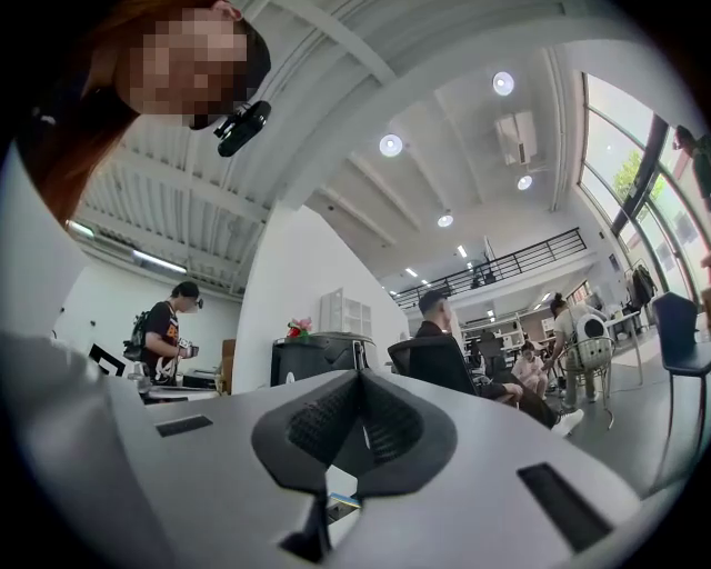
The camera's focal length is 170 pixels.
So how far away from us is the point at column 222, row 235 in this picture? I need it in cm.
234.0 centimetres
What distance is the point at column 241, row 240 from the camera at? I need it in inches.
98.4 inches
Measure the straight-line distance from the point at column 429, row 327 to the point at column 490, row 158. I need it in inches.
235.1 inches
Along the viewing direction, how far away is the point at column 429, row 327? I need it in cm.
93.8 centimetres
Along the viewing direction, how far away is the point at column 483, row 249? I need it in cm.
531.8 centimetres
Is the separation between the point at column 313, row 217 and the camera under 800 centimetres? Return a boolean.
True
